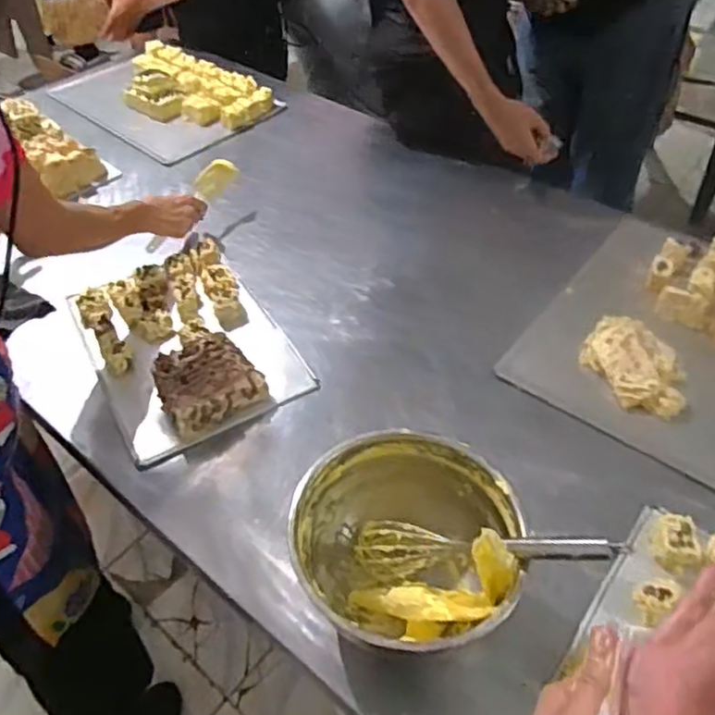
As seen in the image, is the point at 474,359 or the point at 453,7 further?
the point at 453,7

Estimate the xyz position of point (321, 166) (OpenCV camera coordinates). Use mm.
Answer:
(-74, -386, 1290)

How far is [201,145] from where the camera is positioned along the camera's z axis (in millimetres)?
1291

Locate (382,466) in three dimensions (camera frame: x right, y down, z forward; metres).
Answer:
(0.025, 0.113, 0.695)

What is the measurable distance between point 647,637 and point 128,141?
126.9cm

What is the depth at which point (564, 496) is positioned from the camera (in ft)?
2.529

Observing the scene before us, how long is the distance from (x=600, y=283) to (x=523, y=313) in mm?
143

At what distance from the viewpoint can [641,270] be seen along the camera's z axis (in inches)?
41.00

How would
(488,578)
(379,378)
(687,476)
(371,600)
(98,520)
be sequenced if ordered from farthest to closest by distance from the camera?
(98,520)
(379,378)
(687,476)
(371,600)
(488,578)

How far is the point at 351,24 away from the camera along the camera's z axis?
1772 millimetres

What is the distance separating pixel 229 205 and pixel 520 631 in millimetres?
829

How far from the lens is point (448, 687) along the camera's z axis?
64.0 cm

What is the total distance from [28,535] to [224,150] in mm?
806

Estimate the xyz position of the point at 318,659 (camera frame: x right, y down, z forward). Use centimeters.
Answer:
(-3.9, 29.2, 65.6)

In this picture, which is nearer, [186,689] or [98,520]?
[186,689]

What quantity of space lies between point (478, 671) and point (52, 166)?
1.052 meters

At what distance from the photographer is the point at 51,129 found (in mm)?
1251

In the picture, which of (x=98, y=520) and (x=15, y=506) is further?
(x=98, y=520)

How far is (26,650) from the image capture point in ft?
3.114

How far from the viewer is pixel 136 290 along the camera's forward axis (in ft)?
3.159

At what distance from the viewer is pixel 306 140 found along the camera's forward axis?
4.402 feet

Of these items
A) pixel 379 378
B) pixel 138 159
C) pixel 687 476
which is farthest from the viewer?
pixel 138 159

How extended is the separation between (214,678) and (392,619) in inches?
34.25
